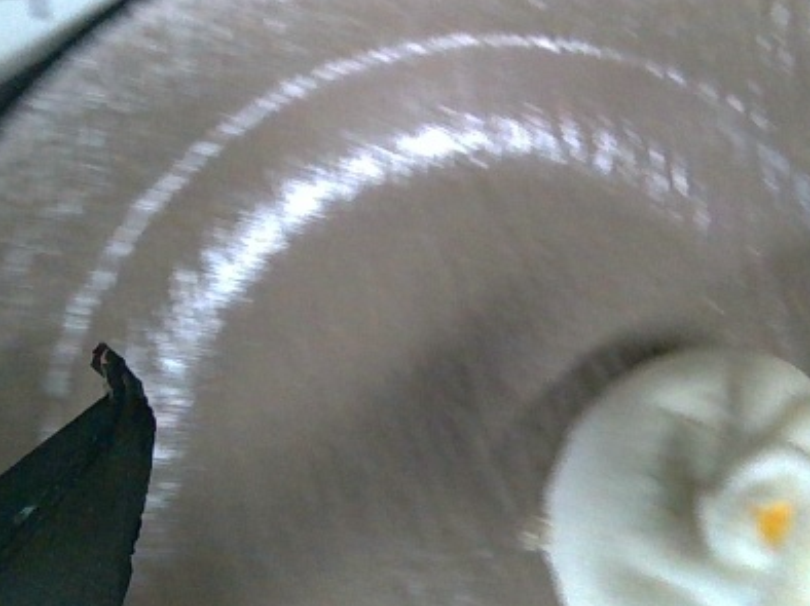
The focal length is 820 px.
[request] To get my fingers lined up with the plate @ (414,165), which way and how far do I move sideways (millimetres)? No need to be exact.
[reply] Something like 8 millimetres to the left.
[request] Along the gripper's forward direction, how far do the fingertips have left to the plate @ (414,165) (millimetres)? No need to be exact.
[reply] 75 millimetres in the pointing direction.
